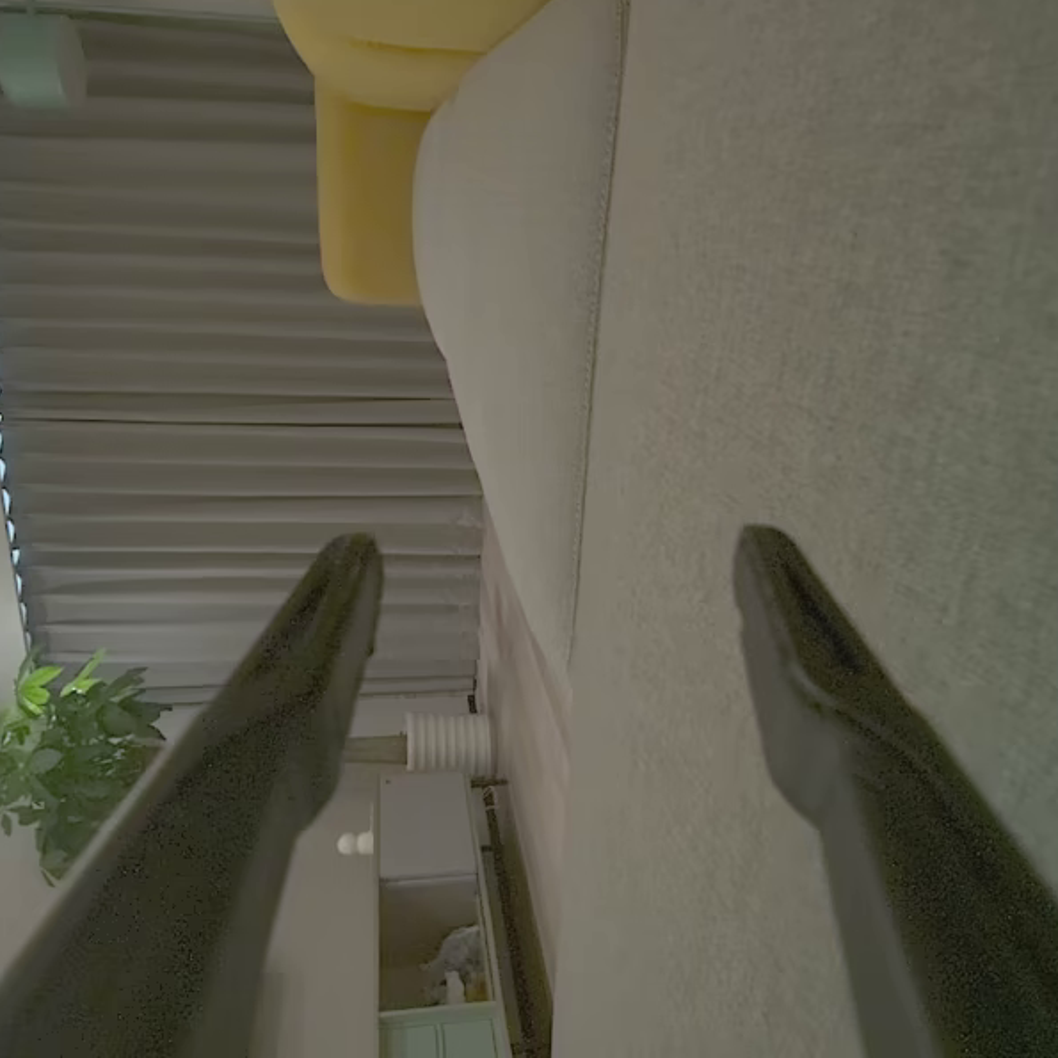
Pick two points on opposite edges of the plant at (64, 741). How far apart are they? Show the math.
Actual size ≈ 68.4 cm
Endpoints: (0, 828), (114, 676)
Apparent size = √((114 − 0)² + (828 − 676)²) = 190 px
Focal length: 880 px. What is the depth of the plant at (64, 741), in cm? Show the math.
Distance from the camera = focal length × actual size / apparent size = 880 × 68.4 / 190 = 316.8 cm
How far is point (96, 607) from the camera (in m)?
3.867
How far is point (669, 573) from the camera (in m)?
0.270
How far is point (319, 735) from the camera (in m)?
0.084
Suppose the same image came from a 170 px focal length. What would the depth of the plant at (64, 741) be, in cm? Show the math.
Distance from the camera = focal length × actual size / apparent size = 170 × 68.4 / 190 = 61.2 cm
